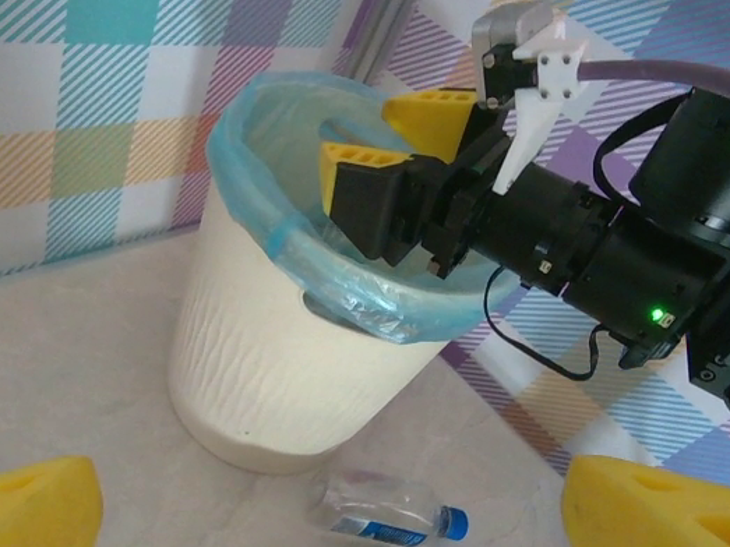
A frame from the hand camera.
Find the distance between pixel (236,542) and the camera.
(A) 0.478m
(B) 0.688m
A
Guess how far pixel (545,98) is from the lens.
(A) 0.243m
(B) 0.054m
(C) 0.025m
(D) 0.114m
A
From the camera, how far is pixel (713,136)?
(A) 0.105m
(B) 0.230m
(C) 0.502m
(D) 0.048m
B
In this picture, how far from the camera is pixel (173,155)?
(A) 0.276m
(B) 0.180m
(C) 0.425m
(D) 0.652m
D
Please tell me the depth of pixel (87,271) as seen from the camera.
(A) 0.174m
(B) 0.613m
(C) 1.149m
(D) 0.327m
B
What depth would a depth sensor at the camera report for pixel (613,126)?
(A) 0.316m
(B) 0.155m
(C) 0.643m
C
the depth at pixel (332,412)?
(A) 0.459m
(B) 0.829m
A
